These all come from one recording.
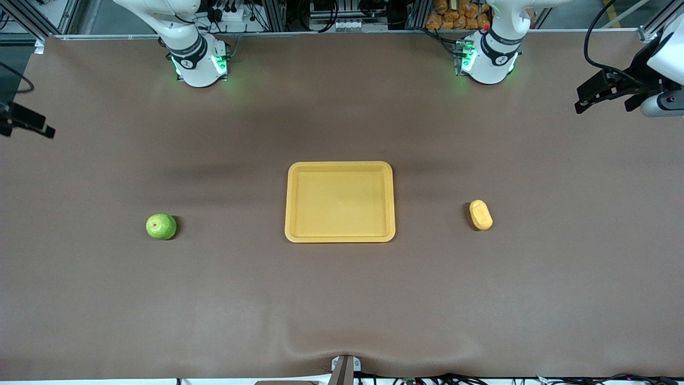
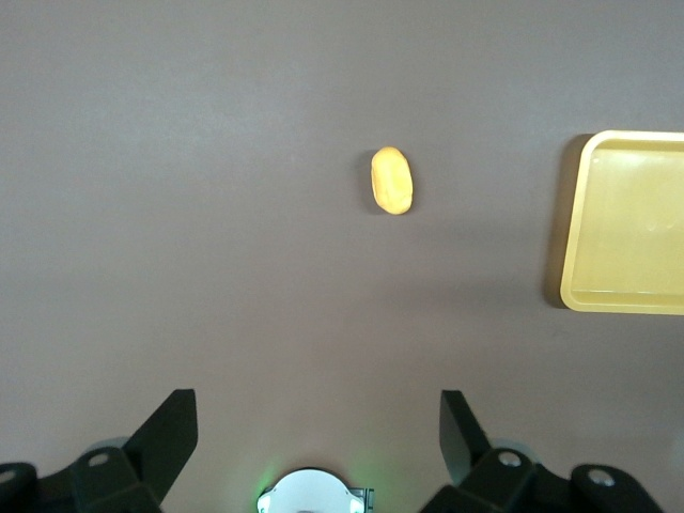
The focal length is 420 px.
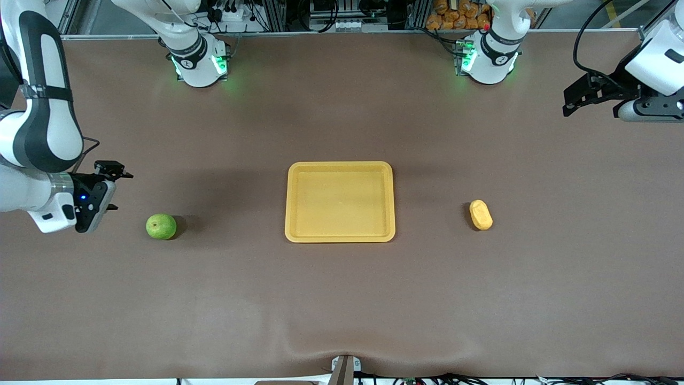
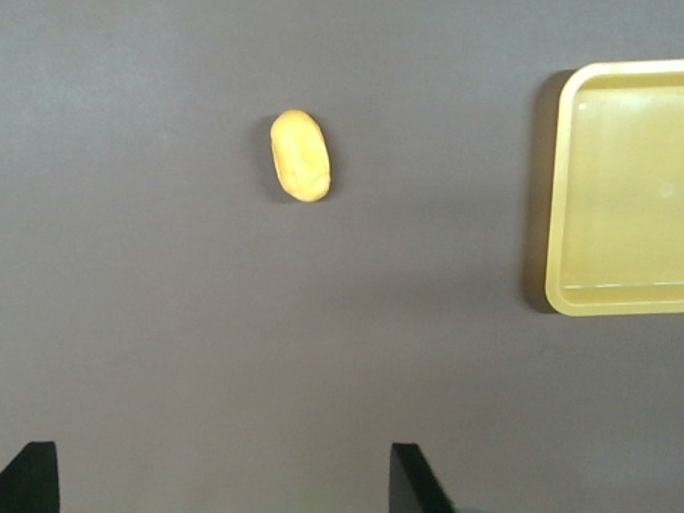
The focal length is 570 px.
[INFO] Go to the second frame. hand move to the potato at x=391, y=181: 7.1 centimetres to the right, 13.3 centimetres up and 39.3 centimetres forward
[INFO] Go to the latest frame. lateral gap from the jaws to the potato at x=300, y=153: 4.8 centimetres to the right
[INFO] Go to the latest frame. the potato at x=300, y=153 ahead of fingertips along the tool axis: 38.8 centimetres
